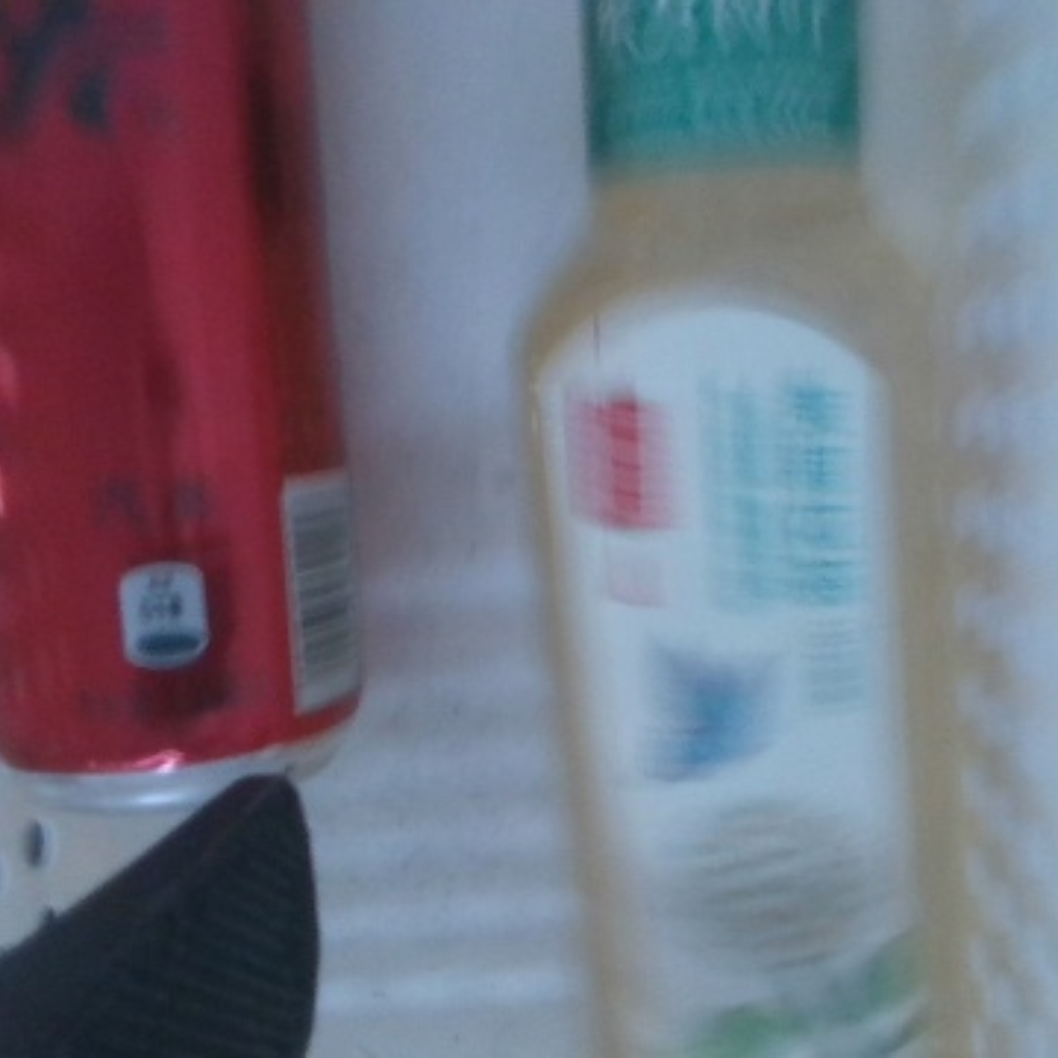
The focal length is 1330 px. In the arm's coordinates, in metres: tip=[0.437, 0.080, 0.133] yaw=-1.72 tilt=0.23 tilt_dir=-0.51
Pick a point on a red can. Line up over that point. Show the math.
Red can: at (130, 386)
Spot straight below the gripper: (671, 711)
Error right in the picture: about -0.067 m
Error up in the picture: about 0.043 m
Picture right, in the arm's axes = (cos(yaw), sin(yaw)) = (cos(-1.72), sin(-1.72)) = (-0.149, -0.989)
Picture up, in the arm's axes = (-sin(yaw), cos(yaw)) = (0.989, -0.149)
Move = error right * picture right + error up * picture up = -0.067 * (-0.149, -0.989) + 0.043 * (0.989, -0.149) = (0.053, 0.060) m
Goal = tip + move = (0.437, 0.080) + (0.053, 0.060) = (0.490, 0.140) m
Distance to move = sqrt(0.053^2 + 0.060^2) = 0.080 m
Lined up to begin with (within 0.02 m)? 0.080 >= 0.02, so no
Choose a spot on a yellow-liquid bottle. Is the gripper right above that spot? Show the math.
Yellow-liquid bottle: at (733, 559)
Spot straight below the gripper: (671, 711)
Error right in the picture: about 0.008 m
Error up in the picture: about 0.019 m
Picture right, in the arm's axes = (cos(yaw), sin(yaw)) = (cos(-1.72), sin(-1.72)) = (-0.149, -0.989)
Picture up, in the arm's axes = (-sin(yaw), cos(yaw)) = (0.989, -0.149)
Move = error right * picture right + error up * picture up = 0.008 * (-0.149, -0.989) + 0.019 * (0.989, -0.149) = (0.018, -0.011) m
Goal = tip + move = (0.437, 0.080) + (0.018, -0.011) = (0.455, 0.069) m
Distance to move = sqrt(0.018^2 + (-0.011)^2) = 0.021 m
Lined up (within 0.02 m)? 0.021 >= 0.02, so no
